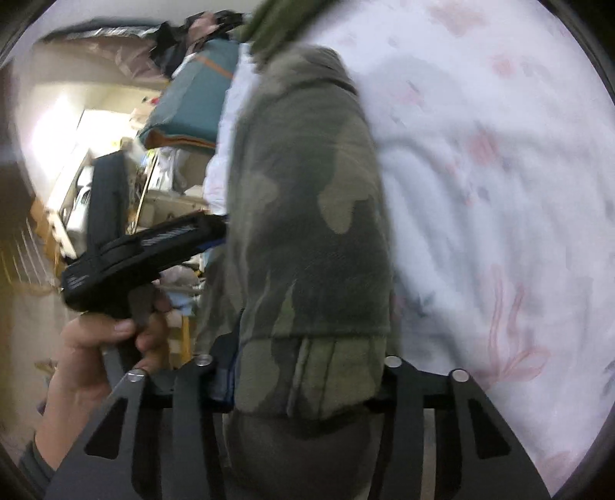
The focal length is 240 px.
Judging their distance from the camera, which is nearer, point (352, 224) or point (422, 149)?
point (352, 224)

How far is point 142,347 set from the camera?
0.449 ft

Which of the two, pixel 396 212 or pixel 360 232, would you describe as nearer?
pixel 360 232

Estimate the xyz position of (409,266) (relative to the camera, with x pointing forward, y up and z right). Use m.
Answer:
(0.123, -0.006, 0.062)

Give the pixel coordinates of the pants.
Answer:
[307,230]

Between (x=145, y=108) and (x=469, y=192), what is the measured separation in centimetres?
351.0

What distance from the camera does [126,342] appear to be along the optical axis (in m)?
0.135

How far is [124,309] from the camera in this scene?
0.135m

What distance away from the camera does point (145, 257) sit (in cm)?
12.5

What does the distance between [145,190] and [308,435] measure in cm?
294.8

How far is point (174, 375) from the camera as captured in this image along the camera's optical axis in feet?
0.225

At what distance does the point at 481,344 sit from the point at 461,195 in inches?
3.02

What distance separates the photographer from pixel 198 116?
1.559 ft

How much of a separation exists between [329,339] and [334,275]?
2.3 centimetres

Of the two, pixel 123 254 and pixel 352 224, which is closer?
pixel 352 224

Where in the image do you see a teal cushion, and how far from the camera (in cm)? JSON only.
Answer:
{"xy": [191, 100], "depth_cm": 48.3}

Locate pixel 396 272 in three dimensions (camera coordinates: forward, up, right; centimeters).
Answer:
(12.9, -0.9, 5.7)

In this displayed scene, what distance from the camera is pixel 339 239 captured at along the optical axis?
0.088 m

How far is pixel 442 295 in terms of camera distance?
10.4 cm
